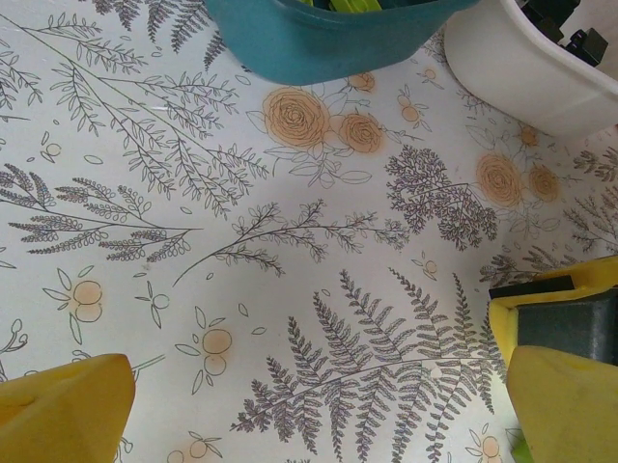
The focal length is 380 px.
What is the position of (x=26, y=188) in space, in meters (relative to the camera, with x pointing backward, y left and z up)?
(-0.160, 0.123, 0.019)

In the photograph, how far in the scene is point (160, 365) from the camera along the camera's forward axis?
15.9 cm

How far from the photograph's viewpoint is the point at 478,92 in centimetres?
26.7

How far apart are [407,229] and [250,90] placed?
0.395 ft

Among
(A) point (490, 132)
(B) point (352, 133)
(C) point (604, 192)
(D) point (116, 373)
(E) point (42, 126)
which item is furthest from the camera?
(C) point (604, 192)

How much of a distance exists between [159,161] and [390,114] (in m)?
0.144

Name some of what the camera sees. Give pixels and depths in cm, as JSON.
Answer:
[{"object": "teal container", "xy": [319, 39], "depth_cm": 17.0}, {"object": "white container", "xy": [520, 68], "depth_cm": 23.7}]

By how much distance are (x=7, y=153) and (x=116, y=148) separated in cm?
4.3

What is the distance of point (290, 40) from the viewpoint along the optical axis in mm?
174

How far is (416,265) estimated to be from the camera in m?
0.216

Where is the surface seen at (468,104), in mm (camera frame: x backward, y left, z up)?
(-269, -113, 92)

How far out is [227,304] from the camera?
0.573ft

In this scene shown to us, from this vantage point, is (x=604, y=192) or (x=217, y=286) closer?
(x=217, y=286)

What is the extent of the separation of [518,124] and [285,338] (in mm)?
237

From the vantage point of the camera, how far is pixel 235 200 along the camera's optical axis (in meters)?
0.190

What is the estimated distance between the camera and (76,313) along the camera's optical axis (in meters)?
0.154

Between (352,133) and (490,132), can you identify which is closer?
(352,133)

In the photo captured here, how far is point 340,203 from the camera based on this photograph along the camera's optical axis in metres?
0.210
